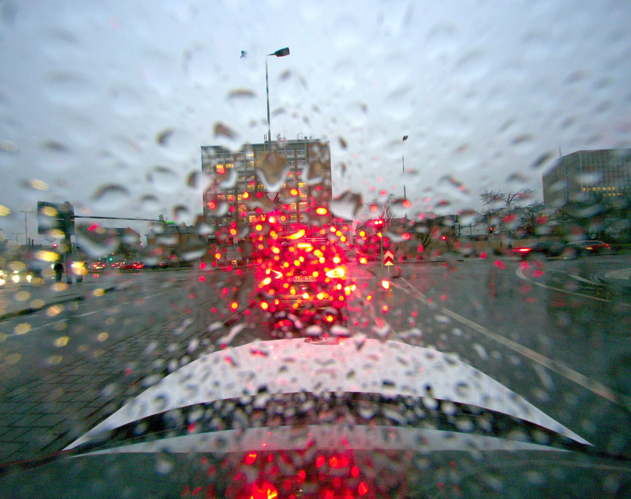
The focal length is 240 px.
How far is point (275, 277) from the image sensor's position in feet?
16.3

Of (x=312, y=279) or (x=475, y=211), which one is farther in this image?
(x=475, y=211)

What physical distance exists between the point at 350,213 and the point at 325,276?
11477 mm

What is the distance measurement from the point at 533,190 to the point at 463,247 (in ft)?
53.9

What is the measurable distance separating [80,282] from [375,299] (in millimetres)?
21162

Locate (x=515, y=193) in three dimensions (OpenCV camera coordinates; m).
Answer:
(38.05, -10.42, 45.89)

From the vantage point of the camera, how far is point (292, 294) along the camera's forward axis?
15.7 feet

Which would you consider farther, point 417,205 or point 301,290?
point 417,205

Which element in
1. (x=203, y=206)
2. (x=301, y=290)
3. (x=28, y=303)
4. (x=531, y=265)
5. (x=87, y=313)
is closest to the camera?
(x=301, y=290)

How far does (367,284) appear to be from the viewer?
12.5 meters

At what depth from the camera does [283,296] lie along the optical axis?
473cm

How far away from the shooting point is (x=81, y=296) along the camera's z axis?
9929 millimetres

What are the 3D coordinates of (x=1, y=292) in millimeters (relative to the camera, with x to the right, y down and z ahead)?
(-18539, 2574, 13763)

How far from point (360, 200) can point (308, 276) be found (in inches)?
462

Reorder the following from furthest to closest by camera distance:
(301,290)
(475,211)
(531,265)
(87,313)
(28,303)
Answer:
(475,211), (531,265), (28,303), (87,313), (301,290)

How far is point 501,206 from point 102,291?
2248 inches

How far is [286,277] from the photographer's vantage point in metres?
4.82

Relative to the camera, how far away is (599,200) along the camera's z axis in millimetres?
45067

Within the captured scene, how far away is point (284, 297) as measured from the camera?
476 centimetres

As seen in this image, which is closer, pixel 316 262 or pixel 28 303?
pixel 316 262

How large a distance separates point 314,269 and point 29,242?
80233 millimetres

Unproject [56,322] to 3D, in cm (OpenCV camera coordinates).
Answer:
(-660, 183, 592)

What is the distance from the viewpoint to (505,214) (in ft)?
138
